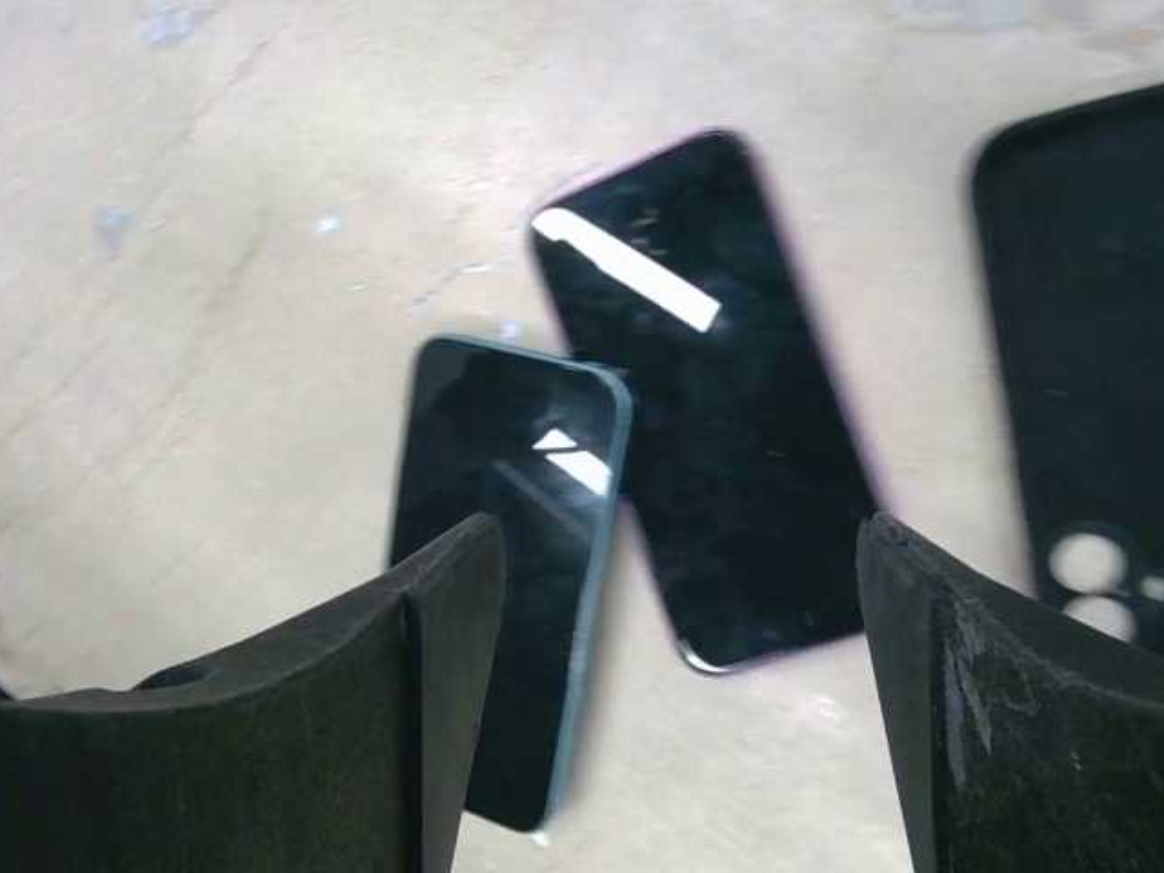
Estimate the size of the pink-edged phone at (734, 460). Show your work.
True size ~ 14.4 cm
Edges: (629, 166), (801, 647)
Size in the image = sqrt((801 - 629)**2 + (647 - 166)**2) = 511 px
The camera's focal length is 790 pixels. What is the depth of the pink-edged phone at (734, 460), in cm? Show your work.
Depth = focal length * true size / size in the image = 790 * 14.4 / 511 = 22.3 cm
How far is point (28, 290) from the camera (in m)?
0.279
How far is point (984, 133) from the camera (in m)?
0.208
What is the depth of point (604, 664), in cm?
24.7
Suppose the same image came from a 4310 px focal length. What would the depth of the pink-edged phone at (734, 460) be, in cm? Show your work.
Depth = focal length * true size / size in the image = 4310 * 14.4 / 511 = 121.5 cm
